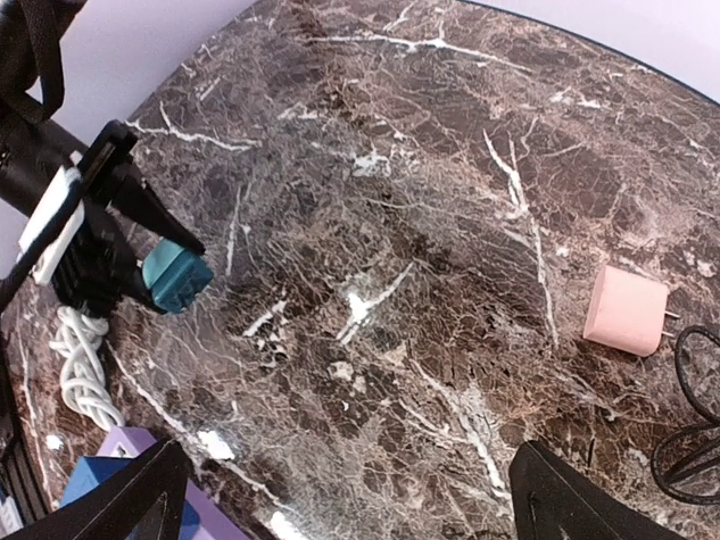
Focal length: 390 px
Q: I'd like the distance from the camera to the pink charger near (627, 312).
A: About 18 cm.
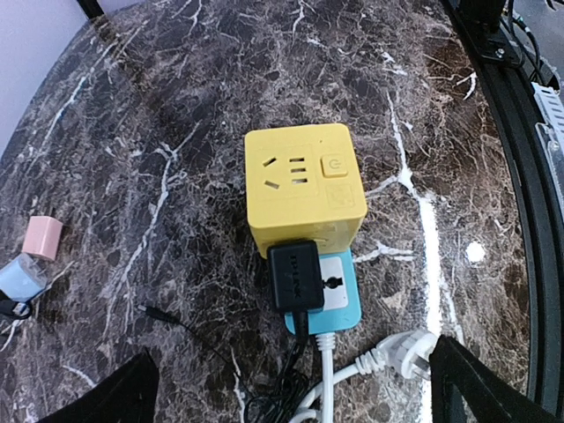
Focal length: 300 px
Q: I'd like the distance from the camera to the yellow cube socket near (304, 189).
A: About 15 cm.
